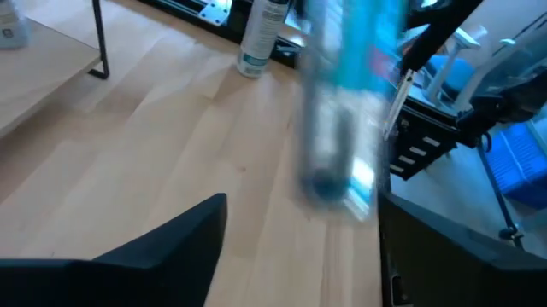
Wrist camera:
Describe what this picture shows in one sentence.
A blurry blue and silver object is near dark gripper fingers above a light wooden surface, with a white can-like container and some equipment in the background.
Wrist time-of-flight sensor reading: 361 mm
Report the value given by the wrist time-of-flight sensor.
The wrist time-of-flight sensor reads 361 mm.
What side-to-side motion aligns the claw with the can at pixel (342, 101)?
0.024 meters right.
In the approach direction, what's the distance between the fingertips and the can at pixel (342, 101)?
About 0.048 meters.
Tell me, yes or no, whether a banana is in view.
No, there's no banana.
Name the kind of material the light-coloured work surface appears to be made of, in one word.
Wood
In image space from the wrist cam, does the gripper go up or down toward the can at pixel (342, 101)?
Up.
